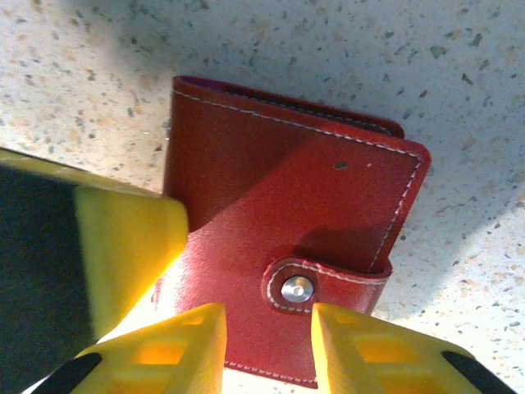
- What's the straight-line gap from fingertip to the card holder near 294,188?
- It's 3.9 centimeters.
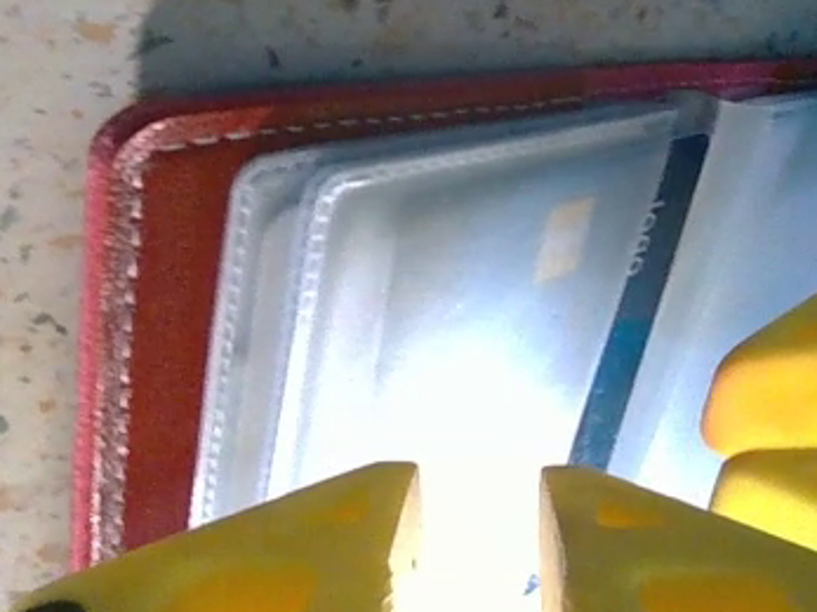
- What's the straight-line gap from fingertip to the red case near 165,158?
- It's 4.7 centimeters.
